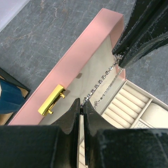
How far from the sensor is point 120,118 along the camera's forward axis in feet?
0.936

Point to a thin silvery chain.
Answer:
[104, 76]

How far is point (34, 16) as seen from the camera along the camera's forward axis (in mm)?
468

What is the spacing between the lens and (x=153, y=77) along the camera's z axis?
1.200ft

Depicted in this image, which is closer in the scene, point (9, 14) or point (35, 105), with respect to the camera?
point (35, 105)

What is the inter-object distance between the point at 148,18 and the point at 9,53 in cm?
46.2

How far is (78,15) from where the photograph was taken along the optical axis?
44.6cm

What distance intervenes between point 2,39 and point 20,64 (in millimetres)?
122

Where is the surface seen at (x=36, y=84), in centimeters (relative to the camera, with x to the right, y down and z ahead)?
(-14.0, 0.3, 40.2)

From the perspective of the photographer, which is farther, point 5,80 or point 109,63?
point 5,80

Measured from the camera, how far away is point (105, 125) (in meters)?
0.078

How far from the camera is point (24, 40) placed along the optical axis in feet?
1.468

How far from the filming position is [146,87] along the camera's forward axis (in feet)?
1.185

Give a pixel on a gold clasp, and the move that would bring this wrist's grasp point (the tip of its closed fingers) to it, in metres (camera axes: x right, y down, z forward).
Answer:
(52,99), offset (-0.028, -0.004, -0.022)

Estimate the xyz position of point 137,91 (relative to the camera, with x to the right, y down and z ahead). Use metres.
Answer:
(0.114, 0.017, 0.294)

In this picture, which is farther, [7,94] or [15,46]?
[15,46]

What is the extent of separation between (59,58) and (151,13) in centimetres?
35.8

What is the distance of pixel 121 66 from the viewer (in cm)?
12.5
